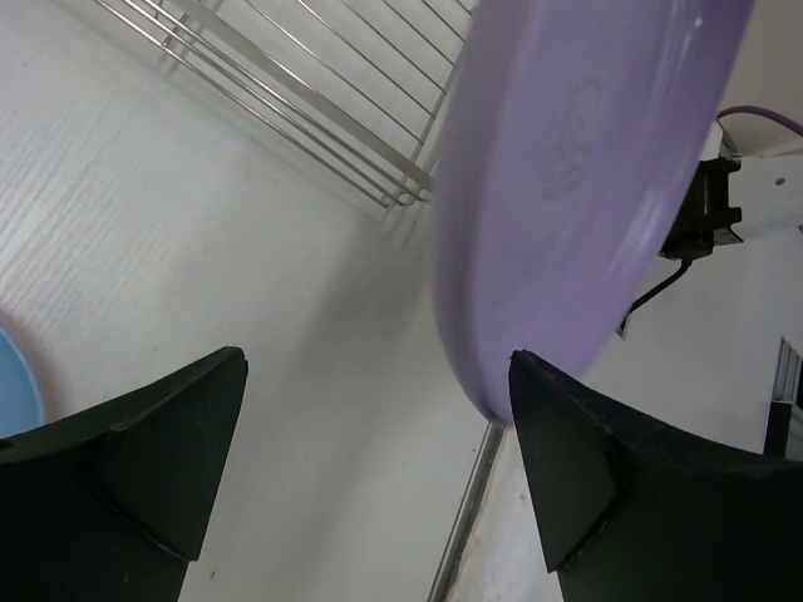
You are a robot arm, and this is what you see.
[request] I wonder which is closer to the gripper fingertips, the dish rack near [349, 78] or the blue plate near [20, 395].
a. the dish rack
b. the blue plate
[reply] b
[request] how far forward along the gripper's pointing direction is the purple plate near [586, 100] relative to the finger tips
a. 0.095 m
b. 0.051 m
[reply] a
[request] Compute the lateral displacement of the purple plate near [586, 100] from the center of the fingertips.
a. left by 0.078 m
b. right by 0.078 m
[reply] b
